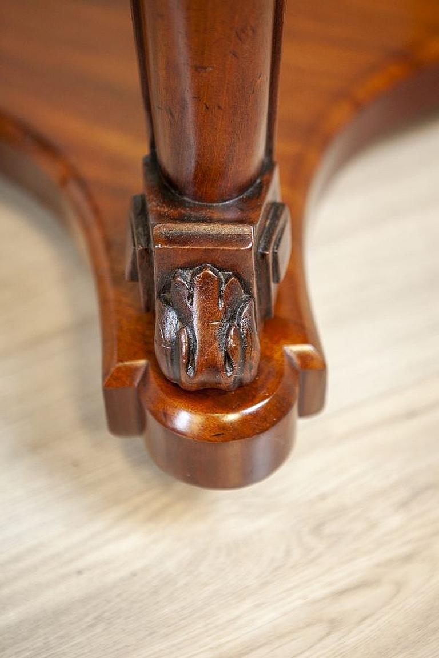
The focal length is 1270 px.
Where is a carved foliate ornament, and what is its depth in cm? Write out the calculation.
Pixel: (207, 329)
Opposite edges: (191, 269), (220, 388)
Size in the image = sqrt((220 - 191)^2 + (388 - 269)^2) = 122 px
Real size ≈ 5.8 cm
Depth = focal length * real size / size in the image = 1270 * 5.8 / 122 = 60.4 cm
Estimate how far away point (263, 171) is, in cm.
63.7
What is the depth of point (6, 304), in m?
0.787
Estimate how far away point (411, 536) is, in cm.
66.3
